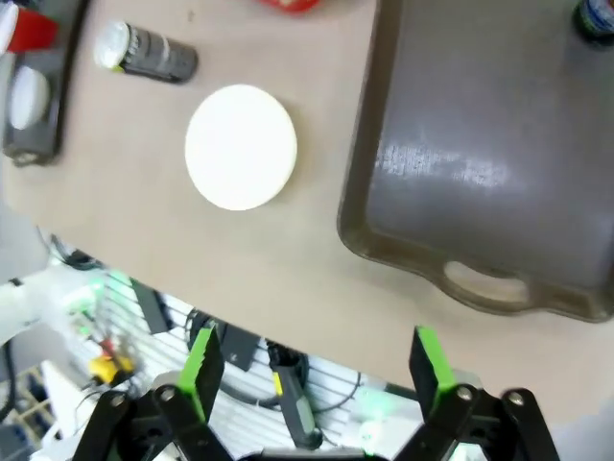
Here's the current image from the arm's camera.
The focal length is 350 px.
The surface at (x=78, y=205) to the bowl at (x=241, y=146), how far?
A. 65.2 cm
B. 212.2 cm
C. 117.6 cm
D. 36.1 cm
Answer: D
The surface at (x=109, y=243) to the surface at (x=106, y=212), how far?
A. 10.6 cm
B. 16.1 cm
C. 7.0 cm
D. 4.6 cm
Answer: D
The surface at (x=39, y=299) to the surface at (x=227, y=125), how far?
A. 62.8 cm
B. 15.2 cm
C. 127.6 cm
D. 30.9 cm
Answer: A
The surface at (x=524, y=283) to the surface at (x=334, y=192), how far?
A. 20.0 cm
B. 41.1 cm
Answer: A
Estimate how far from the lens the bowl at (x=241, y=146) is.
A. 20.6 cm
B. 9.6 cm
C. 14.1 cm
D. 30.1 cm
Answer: D
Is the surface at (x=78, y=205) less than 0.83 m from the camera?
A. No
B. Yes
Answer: B
